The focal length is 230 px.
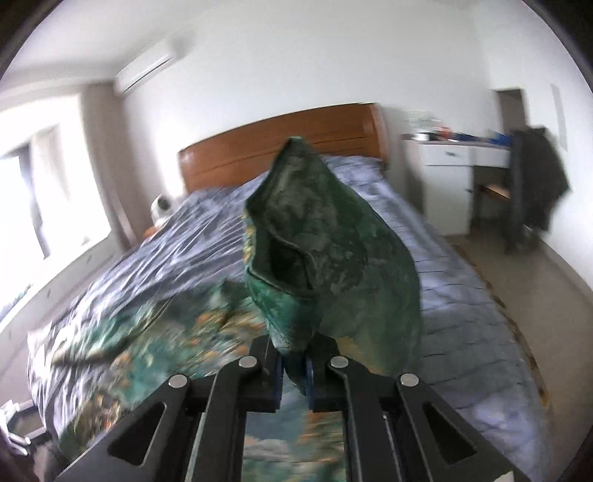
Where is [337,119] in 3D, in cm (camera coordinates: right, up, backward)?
(36.8, 109.4, -157.0)

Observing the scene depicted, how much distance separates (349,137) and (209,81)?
4.749 feet

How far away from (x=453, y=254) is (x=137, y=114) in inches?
120.36

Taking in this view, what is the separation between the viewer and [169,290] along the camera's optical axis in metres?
0.639

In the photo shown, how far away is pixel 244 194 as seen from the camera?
1.587 metres

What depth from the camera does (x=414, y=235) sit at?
64.8 centimetres

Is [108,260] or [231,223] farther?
[108,260]

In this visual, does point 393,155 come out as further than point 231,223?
Yes

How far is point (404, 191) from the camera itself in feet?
6.021

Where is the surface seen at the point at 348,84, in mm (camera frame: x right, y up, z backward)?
(485, 1460, -1494)

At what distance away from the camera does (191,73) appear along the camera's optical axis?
157.7 centimetres

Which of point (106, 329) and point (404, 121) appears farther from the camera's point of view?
point (404, 121)

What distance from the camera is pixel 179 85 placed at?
5.389ft

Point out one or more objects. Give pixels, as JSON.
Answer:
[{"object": "dark coat", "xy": [541, 178]}]

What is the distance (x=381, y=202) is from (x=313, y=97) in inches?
50.27

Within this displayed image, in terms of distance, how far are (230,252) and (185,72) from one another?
7.160 feet

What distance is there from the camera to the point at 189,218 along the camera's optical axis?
1463 millimetres

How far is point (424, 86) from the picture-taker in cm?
135.5
